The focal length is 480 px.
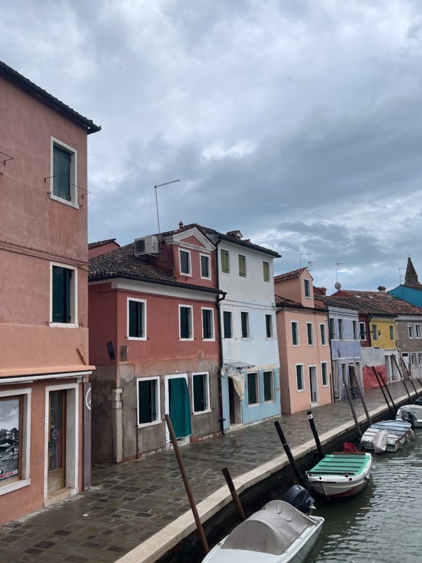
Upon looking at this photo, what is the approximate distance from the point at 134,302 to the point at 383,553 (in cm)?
1001

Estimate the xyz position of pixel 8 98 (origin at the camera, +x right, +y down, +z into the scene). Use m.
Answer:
(-4.50, -4.04, 10.50)

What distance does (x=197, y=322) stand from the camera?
19.5 meters

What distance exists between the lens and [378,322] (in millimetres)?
42198

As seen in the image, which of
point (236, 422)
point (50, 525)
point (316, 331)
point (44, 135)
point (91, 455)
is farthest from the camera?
point (316, 331)

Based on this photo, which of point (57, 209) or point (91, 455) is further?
point (91, 455)

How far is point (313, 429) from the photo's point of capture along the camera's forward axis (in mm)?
16186

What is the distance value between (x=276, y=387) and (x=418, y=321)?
28.0 meters

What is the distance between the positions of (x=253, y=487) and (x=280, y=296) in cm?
1797

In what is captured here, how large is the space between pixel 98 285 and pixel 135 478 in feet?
20.0

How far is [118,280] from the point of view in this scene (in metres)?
15.3

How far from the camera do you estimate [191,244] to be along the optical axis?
19927 mm

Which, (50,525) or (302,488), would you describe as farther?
(302,488)

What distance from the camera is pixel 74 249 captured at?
40.1 ft

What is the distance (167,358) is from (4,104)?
33.0 feet

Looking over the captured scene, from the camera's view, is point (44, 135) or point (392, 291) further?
point (392, 291)

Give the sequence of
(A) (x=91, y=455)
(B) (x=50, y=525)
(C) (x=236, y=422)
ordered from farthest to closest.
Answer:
(C) (x=236, y=422), (A) (x=91, y=455), (B) (x=50, y=525)

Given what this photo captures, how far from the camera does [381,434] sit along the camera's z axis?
20886 mm

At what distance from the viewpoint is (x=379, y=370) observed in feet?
135

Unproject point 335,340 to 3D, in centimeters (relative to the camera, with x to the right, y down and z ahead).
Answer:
(867, 412, 3336)

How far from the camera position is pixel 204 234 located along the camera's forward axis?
68.4 ft

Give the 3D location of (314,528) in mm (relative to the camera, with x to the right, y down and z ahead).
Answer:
(2292, 5497, 10679)

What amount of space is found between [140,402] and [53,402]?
15.6 feet
